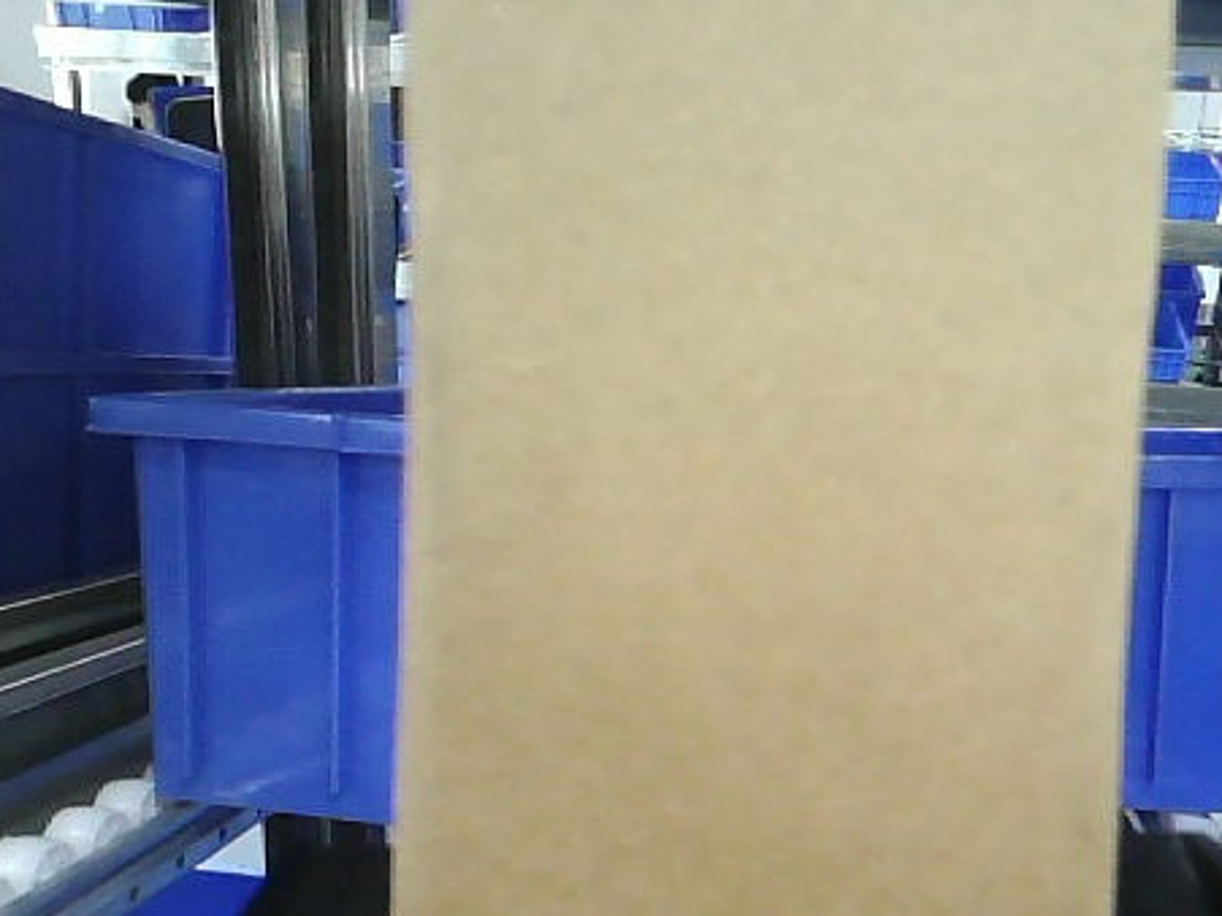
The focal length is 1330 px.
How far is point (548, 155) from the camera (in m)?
0.08
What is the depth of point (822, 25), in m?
0.08
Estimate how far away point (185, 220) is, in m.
1.00
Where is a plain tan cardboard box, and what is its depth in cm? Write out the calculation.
Location: (768, 632)
Opposite edges: (406, 598), (1127, 609)
Apparent span = √((1127 - 406)² + (609 - 598)²) = 721 px
Real span ≈ 4.6 cm
Depth = focal length · real span / apparent span = 1330 · 4.6 / 721 = 8.5 cm
